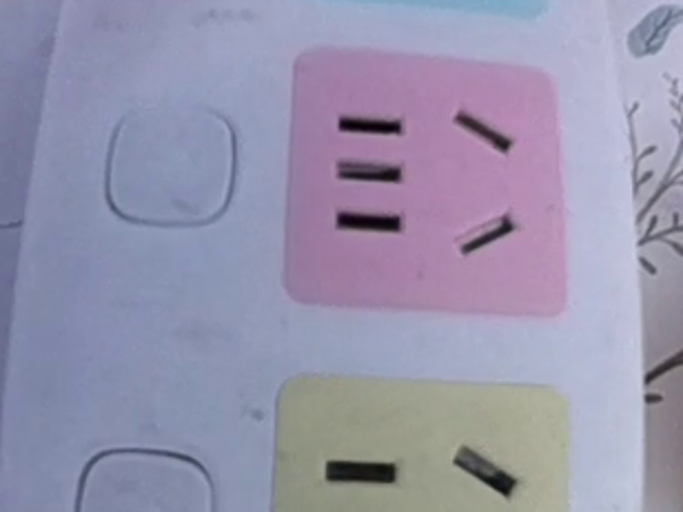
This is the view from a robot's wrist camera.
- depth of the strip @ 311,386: 8.1 cm
